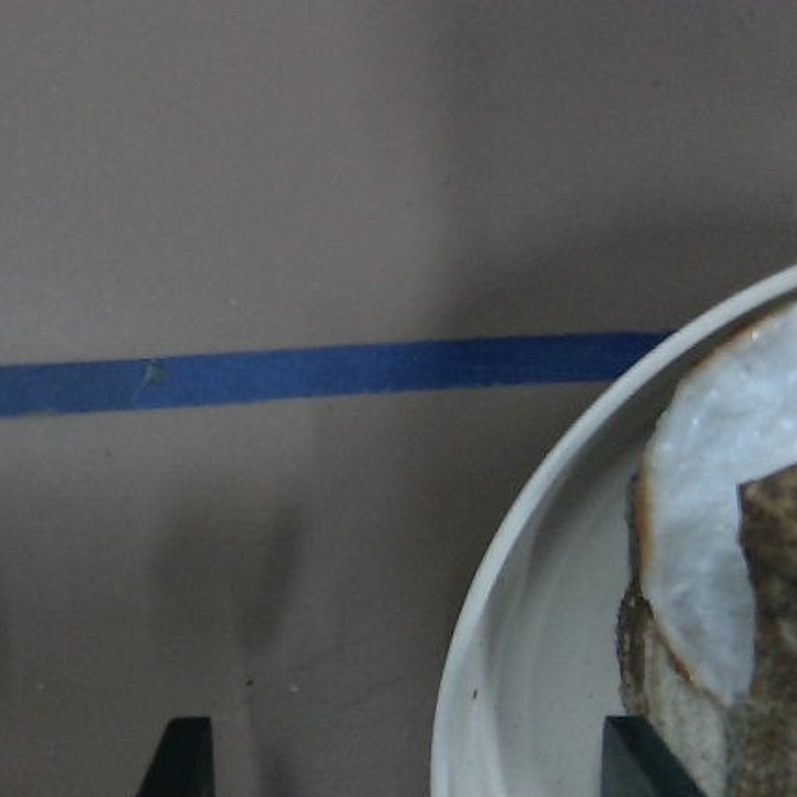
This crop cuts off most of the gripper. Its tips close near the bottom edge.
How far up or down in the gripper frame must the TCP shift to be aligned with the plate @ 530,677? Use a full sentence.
In the end effector frame, the vertical misalignment between the approach axis and the plate @ 530,677 is 0.7 cm up.
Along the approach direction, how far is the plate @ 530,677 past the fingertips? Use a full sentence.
The forward offset of the plate @ 530,677 from the gripper's fingertips along the tool axis is 2.3 cm.
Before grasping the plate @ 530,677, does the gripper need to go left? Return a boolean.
False
